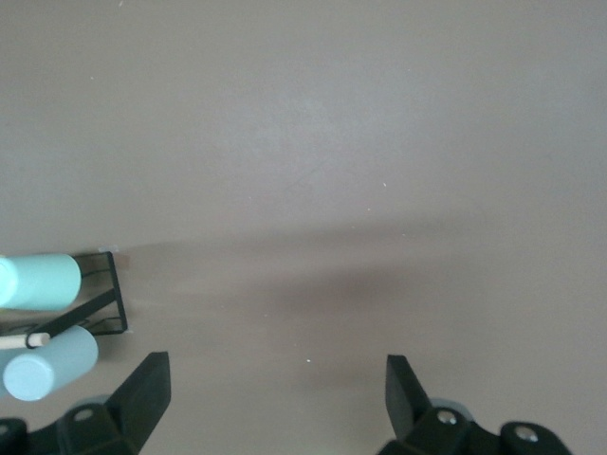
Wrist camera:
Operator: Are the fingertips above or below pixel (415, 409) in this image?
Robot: above
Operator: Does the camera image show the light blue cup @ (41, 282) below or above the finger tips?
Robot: above
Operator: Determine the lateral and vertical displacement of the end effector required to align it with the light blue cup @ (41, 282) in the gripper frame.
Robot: 11.8in to the left, 1.3in down
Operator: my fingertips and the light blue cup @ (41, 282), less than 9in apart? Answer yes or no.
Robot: no
